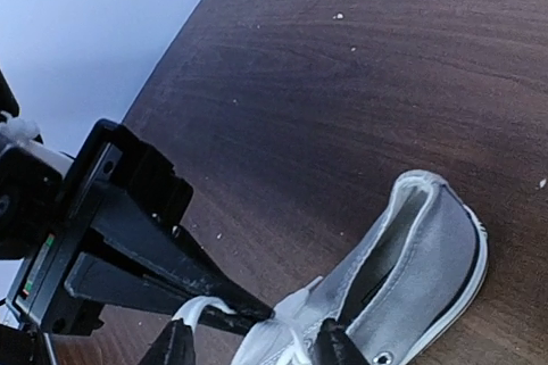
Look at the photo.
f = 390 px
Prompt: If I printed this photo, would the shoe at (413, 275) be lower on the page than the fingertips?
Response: No.

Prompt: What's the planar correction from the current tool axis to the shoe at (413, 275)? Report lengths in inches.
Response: 2.8 inches right and 1.1 inches down.

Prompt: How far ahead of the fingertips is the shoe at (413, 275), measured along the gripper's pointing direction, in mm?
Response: 47 millimeters.

